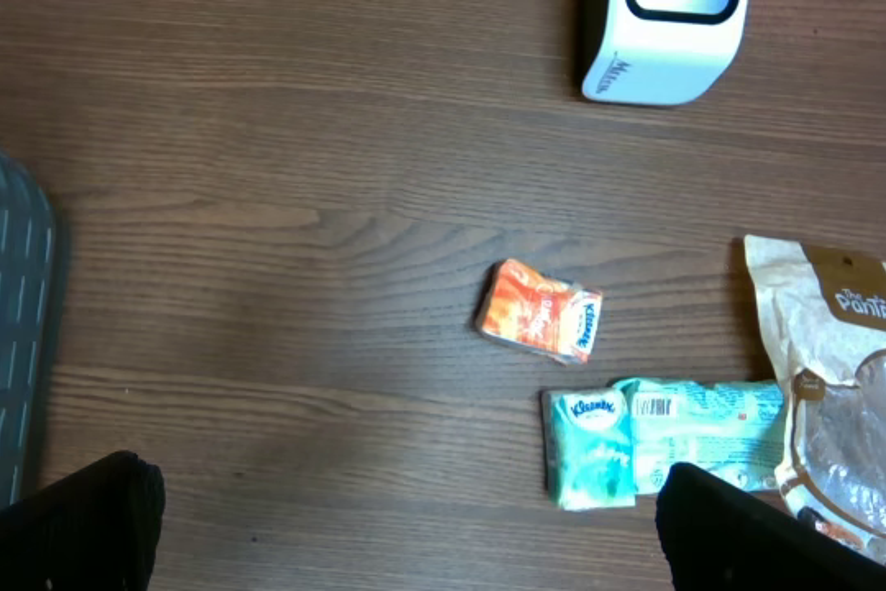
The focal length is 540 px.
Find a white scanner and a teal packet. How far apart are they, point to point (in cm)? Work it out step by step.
White scanner: at (660, 58), depth ≈ 34.2 cm
Teal packet: at (584, 416), depth ≈ 34.5 cm
Difference across the image ≈ 23.7 cm
Depth difference = 34.5 - 34.2 = 0.3 cm
Straight-line distance = √(difference across the image² + depth difference²) = √(23.7² + 0.3²) = 23.7 cm
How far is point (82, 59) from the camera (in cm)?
37.5
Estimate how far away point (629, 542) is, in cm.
37.0
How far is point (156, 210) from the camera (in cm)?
36.9
